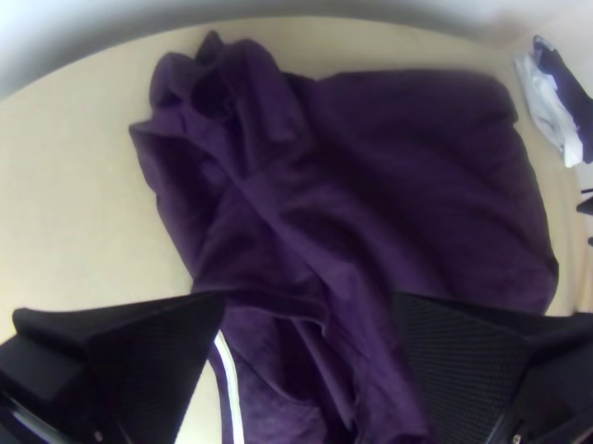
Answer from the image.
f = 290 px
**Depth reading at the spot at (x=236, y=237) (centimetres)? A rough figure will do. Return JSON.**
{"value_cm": 20}

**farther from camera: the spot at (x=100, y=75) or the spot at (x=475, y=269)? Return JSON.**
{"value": "spot at (x=475, y=269)"}

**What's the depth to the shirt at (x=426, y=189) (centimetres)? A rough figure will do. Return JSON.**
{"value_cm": 25}

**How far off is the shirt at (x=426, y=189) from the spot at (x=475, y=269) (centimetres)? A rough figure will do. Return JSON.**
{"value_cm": 11}

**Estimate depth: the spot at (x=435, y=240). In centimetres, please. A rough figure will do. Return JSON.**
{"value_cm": 25}

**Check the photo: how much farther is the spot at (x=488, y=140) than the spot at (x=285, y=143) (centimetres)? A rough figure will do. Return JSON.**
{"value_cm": 12}

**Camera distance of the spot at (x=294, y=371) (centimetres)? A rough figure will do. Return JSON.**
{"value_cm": 20}

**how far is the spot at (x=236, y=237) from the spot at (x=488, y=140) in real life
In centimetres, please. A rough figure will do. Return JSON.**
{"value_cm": 35}

